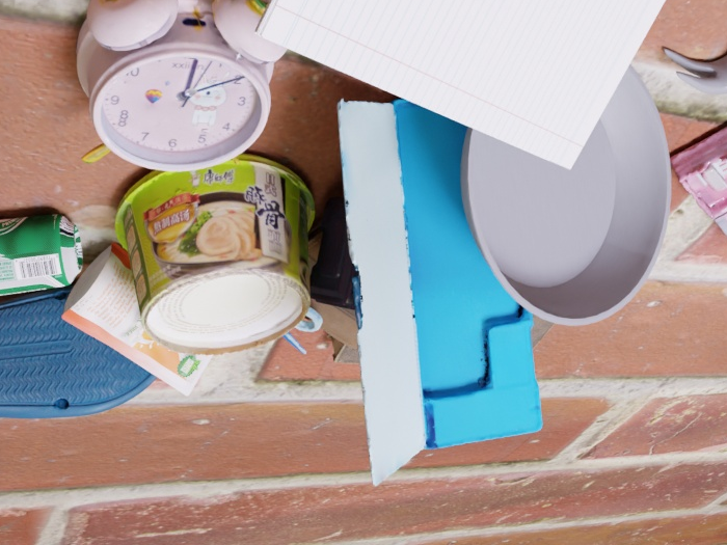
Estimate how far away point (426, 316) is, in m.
0.616
